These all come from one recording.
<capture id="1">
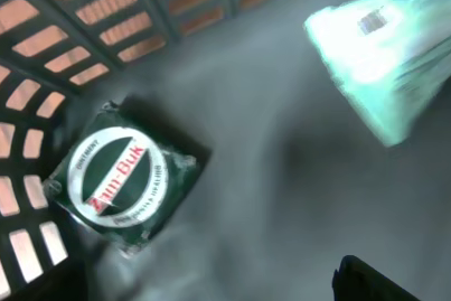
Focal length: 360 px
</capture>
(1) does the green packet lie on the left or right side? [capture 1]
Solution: Left.
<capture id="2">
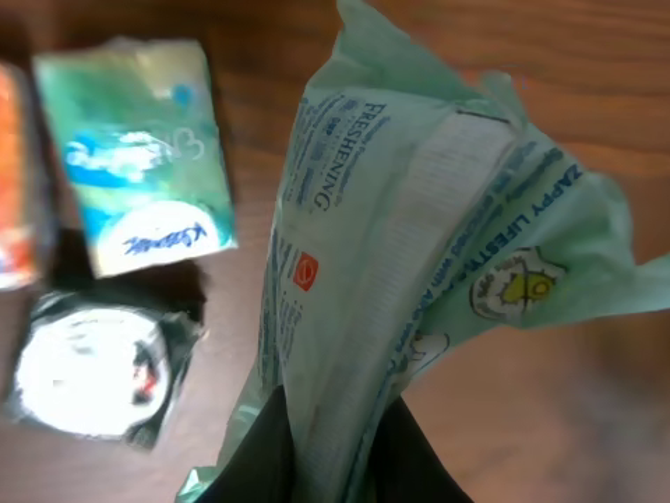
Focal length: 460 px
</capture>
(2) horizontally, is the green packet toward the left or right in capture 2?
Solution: Left.
